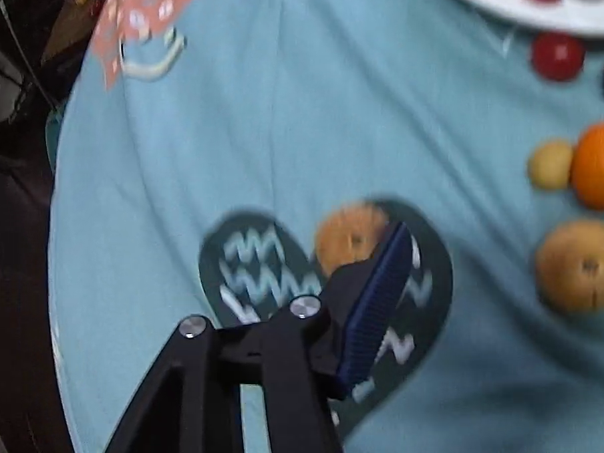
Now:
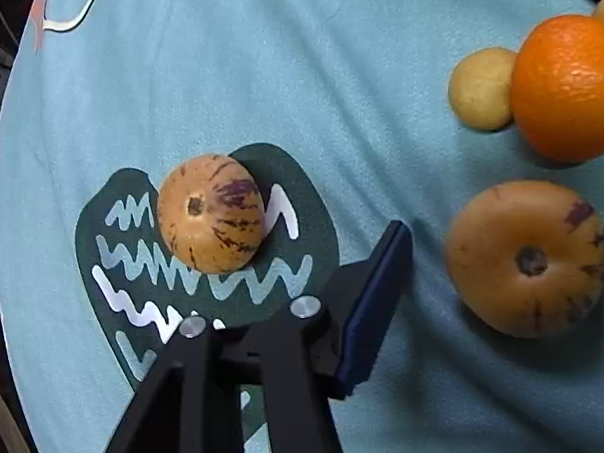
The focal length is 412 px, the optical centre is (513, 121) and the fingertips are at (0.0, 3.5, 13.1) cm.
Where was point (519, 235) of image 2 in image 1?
[584, 252]
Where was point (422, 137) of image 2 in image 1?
[510, 194]
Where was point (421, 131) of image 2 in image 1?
[509, 191]
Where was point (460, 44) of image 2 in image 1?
[530, 135]
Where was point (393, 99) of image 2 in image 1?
[489, 169]
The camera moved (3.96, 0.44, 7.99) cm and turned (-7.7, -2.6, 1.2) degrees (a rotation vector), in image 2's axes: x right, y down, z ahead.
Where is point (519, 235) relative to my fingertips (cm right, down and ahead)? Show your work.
Same point in image 1: (584, 252)
Lens distortion: small
With the camera's turn undone = (584, 252) rotated by (7.7, 2.6, -1.2) degrees = (603, 192)
Parallax in x = 603 - 519 = 84 px
Pixels from centre = 603 - 513 = 90 px
Depth = (focal length * move right - pixels from centre * move ahead) / parallax = (412 * 3.96 - 90 * 7.99) / 84 = (1631.52 - 719.1) / 84 = 912.42 / 84 = 10.9 cm
Right of the camera = (x - centre x) * depth / focal length = (519 - 513) * 10.9 / 412 = 0.2 cm
Down from the camera = (y - centre y) * depth / focal length = (235 - 121) * 10.9 / 412 = 3.0 cm
From the fingertips = (right, down, depth) - fingertips = (0.2, 3.0, 10.9) - (0.0, 3.5, 13.1) = (0.2, -0.5, -2.2) cm
Between the fingers? yes
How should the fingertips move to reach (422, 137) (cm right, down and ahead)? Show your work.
Same point in image 1: (510, 194)
Lens distortion: small
With the camera's turn undone = (510, 194) rotated by (7.7, 2.6, -1.2) degrees = (530, 138)
Parallax in x = 530 - 422 = 108 px
Pixels from centre = 530 - 513 = 17 px
Depth = (focal length * move right - pixels from centre * move ahead) / parallax = (412 * 3.96 - 17 * 7.99) / 108 = (1631.52 - 135.83) / 108 = 1495.69 / 108 = 13.8 cm
Right of the camera = (x - centre x) * depth / focal length = (422 - 513) * 13.8 / 412 = -3.0 cm
Down from the camera = (y - centre y) * depth / focal length = (137 - 121) * 13.8 / 412 = 0.5 cm
From the fingertips = (right, down, depth) - fingertips = (-3.0, 0.5, 13.8) - (0.0, 3.5, 13.1) = (-3.0, -3.0, 0.7) cm
Between the fingers? no
